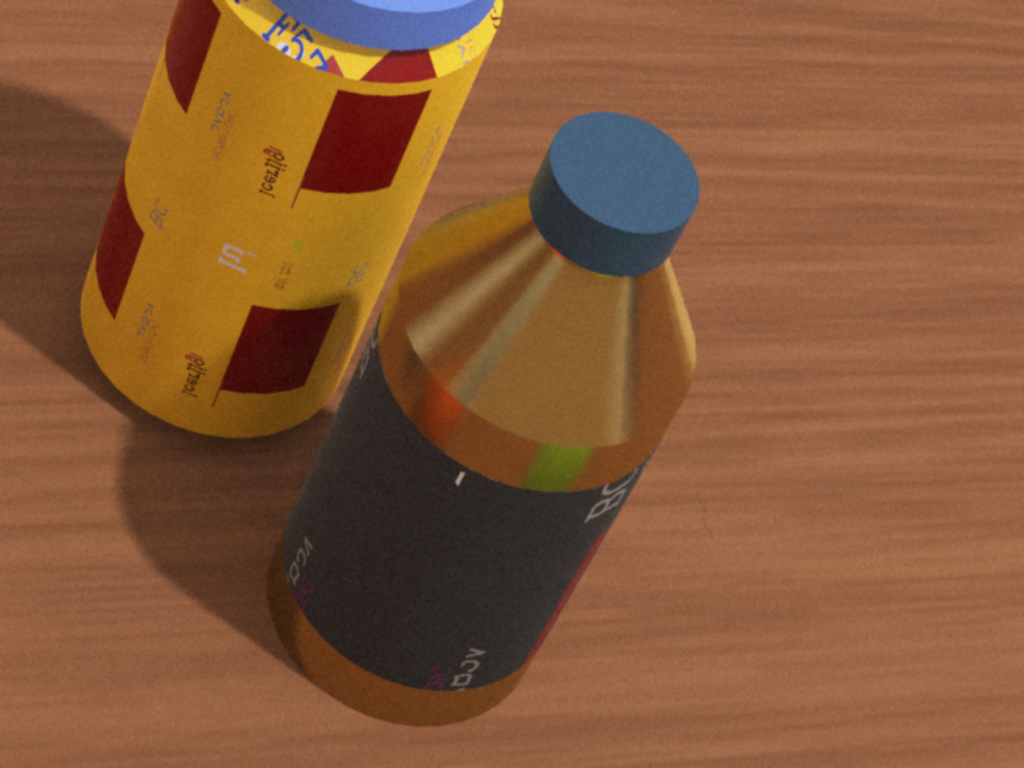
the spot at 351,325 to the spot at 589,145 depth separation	10.3 cm.
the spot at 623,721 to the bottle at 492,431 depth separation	9.7 cm.
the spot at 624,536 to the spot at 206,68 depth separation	10.2 cm.
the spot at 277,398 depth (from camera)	72.1 cm.
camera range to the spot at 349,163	65.7 cm.
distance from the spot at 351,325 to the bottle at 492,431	9.7 cm.
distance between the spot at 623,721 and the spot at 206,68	17.8 cm.
